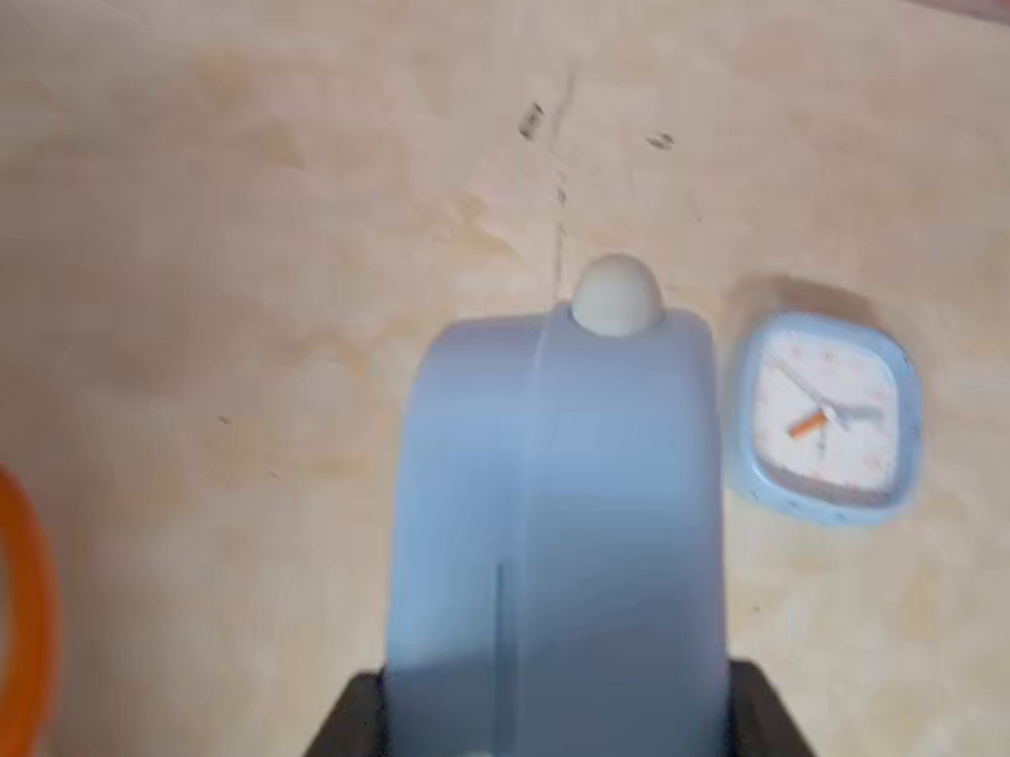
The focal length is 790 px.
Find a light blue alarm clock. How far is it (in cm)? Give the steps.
Location: (826, 426)
Edges: (817, 522), (838, 321)
Size in pixels = sqrt((838 - 817)^2 + (522 - 321)^2) = 202 px
Actual size: about 9.6 cm
Distance = focal length * actual size / size in pixels = 790 * 9.6 / 202 = 37.5 cm
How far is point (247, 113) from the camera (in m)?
0.443
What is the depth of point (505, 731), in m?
0.087
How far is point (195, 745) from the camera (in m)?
0.339
